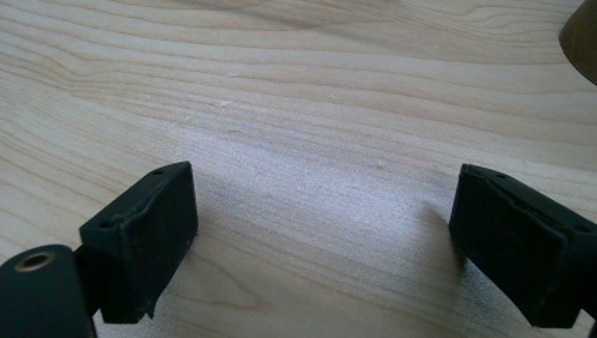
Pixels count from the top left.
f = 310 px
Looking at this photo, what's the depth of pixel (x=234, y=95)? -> 12.4 cm.
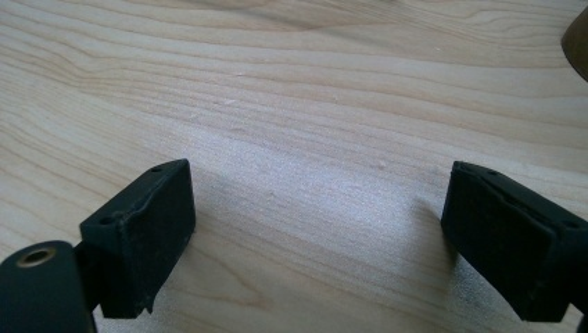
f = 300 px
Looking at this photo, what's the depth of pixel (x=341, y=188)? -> 10.6 cm.
